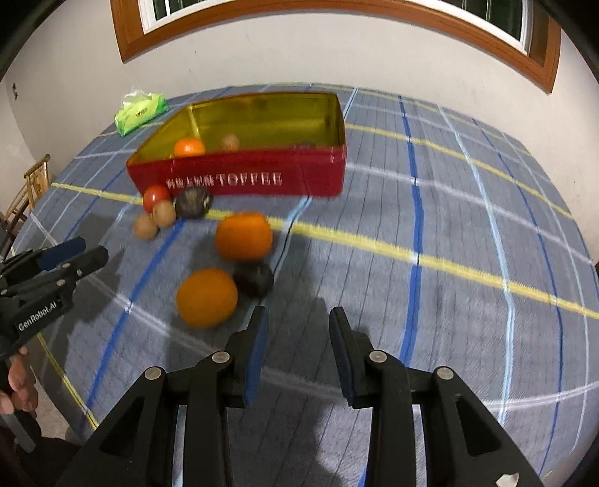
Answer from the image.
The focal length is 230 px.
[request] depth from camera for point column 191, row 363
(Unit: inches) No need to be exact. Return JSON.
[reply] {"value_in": 5}
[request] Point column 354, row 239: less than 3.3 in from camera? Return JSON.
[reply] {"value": false}
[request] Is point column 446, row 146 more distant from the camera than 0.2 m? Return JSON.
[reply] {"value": true}
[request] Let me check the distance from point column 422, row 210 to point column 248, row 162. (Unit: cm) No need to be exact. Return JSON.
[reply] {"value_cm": 17}
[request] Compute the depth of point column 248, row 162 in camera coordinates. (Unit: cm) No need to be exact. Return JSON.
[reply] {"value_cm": 18}
